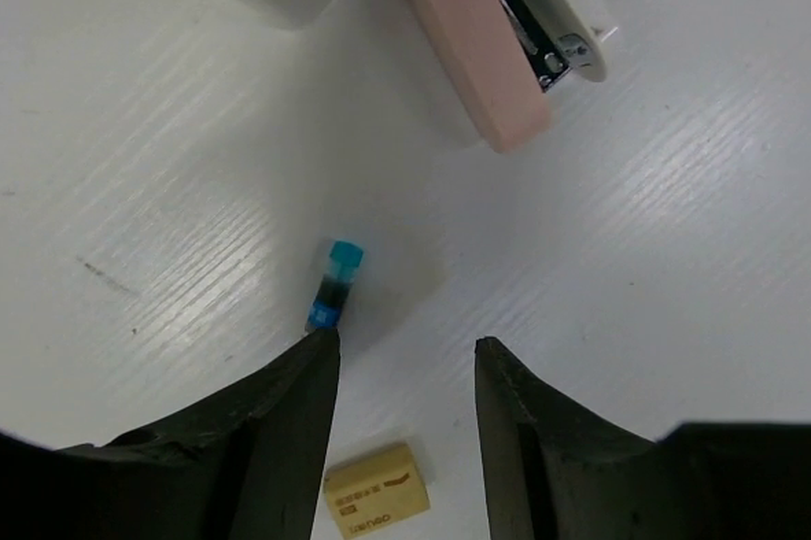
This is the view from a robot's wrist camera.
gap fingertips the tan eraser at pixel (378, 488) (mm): 63
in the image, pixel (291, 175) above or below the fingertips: above
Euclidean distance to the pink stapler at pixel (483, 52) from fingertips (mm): 79
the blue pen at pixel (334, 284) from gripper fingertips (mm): 33
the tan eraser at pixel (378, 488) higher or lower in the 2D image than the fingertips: lower
